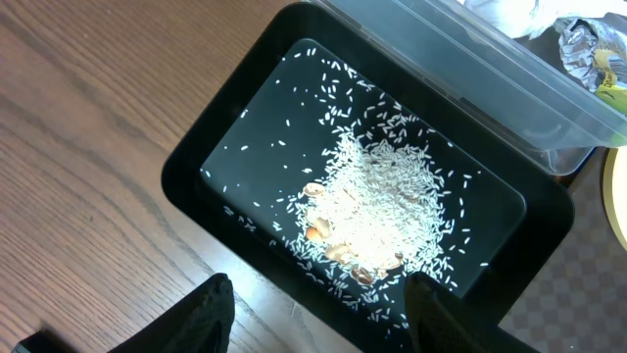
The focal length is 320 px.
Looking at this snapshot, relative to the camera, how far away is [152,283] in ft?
0.93

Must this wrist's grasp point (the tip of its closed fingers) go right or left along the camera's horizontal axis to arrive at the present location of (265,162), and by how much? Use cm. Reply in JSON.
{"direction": "left", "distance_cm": 4.3}

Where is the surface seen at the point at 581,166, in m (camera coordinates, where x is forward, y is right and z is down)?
(0.271, 0.229, -0.010)

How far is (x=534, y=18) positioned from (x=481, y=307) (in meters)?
0.24

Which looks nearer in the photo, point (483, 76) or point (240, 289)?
point (483, 76)

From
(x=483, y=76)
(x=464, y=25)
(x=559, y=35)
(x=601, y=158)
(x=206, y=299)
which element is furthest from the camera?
(x=601, y=158)

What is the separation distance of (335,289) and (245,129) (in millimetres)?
160

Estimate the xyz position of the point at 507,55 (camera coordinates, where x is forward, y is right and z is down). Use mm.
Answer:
(182, 111, -70)

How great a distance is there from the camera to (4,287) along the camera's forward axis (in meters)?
0.29

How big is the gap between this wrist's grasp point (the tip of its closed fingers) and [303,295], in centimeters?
16.7

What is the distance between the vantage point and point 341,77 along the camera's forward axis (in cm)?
27.9

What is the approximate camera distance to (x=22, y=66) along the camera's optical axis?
0.957ft

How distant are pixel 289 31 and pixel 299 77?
0.125 ft

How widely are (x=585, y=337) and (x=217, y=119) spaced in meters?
0.36

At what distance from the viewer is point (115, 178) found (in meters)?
0.29

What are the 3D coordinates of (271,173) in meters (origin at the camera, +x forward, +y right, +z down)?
(0.278, -0.038, -0.004)

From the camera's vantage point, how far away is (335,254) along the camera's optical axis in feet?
0.90

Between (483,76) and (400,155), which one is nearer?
(483,76)

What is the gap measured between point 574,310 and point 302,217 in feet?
0.81

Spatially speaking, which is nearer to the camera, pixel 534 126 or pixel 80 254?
pixel 534 126

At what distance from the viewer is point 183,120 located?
0.28m

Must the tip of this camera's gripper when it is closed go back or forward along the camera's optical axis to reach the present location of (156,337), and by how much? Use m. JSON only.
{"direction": "back", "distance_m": 0.035}

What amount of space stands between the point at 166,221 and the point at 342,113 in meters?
0.18

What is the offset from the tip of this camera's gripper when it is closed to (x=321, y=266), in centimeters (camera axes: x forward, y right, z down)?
(18.0, 0.6, 4.3)

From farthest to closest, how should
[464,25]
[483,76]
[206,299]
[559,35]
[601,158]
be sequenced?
[601,158] > [559,35] > [483,76] > [464,25] > [206,299]

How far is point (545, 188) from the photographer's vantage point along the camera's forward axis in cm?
24.5

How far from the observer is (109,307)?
0.929 feet
